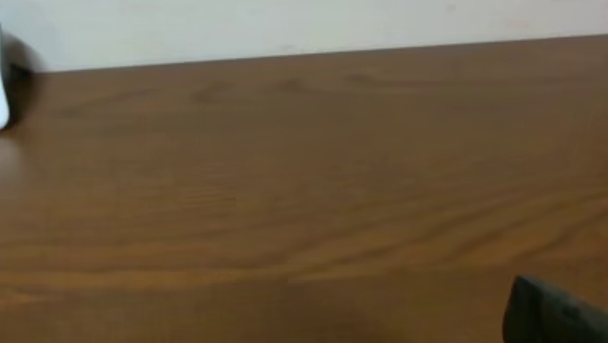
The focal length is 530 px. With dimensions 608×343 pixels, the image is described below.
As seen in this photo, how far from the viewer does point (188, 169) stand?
1.383 ft

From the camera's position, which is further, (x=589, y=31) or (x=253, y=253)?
(x=589, y=31)

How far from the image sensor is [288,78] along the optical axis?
1.860ft

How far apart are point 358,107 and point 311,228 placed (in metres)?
0.182

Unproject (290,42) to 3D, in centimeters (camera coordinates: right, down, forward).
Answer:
(-1.7, -15.0, 60.7)

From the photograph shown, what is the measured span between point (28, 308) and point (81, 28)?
1.183ft

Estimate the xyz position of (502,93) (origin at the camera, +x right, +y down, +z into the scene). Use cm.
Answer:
(19.3, -7.9, 54.4)

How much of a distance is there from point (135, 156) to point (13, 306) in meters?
0.168

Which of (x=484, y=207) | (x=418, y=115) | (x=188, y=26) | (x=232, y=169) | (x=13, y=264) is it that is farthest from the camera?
(x=188, y=26)

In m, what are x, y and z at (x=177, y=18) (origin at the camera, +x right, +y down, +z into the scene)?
(-0.143, -0.172, 0.567)

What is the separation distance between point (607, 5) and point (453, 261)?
0.471m

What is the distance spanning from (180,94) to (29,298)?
0.912 ft

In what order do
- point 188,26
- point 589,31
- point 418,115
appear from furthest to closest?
1. point 589,31
2. point 188,26
3. point 418,115

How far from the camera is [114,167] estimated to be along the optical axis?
421 millimetres

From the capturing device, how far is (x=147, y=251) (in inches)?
13.56

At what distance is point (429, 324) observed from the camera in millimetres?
308

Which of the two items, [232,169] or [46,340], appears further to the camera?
[232,169]

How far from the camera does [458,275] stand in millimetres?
339

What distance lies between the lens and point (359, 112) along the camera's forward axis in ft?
1.665

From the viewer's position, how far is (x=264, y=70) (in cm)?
58.2

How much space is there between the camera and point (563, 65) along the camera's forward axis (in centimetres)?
60.0

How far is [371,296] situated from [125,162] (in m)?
0.231

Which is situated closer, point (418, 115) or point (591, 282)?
point (591, 282)
